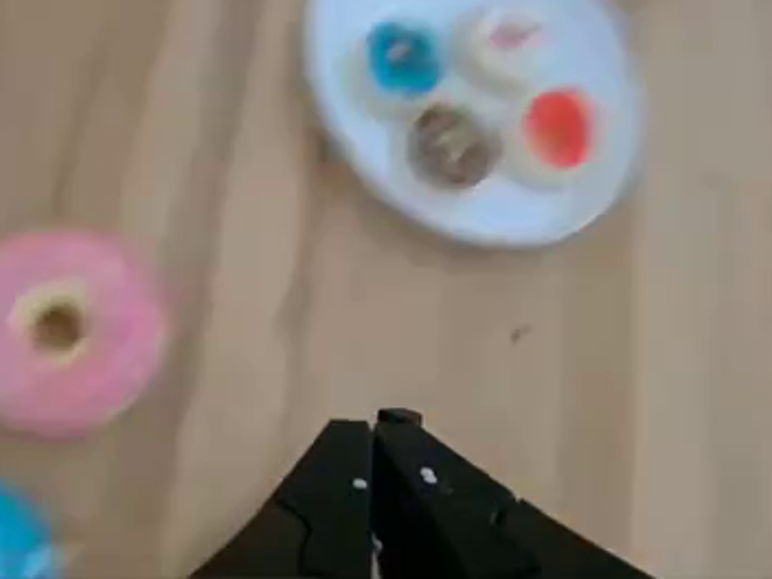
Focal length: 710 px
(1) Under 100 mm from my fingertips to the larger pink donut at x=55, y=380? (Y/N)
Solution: N
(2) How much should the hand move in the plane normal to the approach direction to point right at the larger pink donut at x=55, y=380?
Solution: left by 105 mm, down by 66 mm
